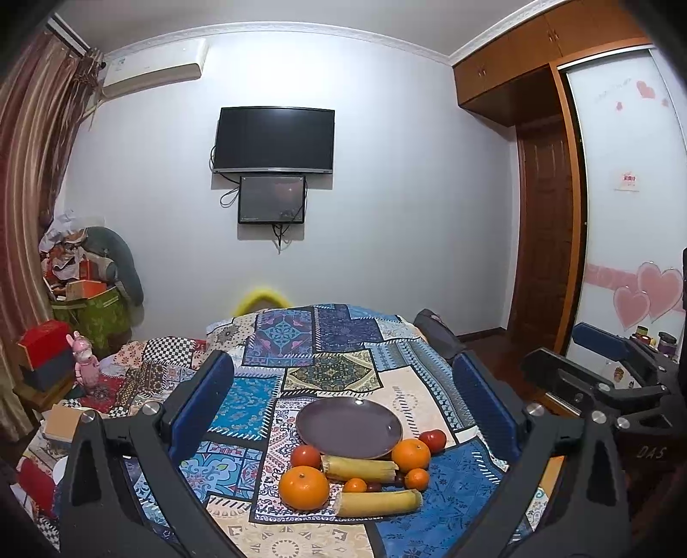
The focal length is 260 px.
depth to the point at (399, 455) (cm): 32.8
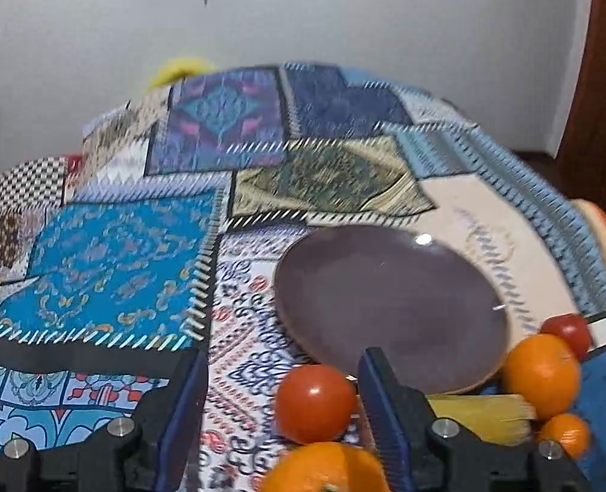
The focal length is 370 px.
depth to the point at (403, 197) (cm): 44.4
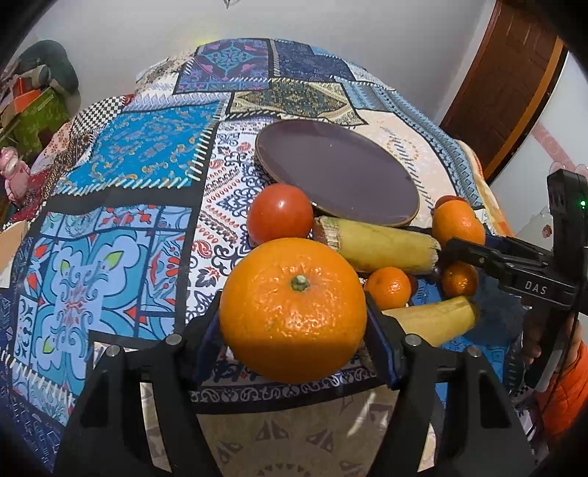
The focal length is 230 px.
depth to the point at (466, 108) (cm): 135.9
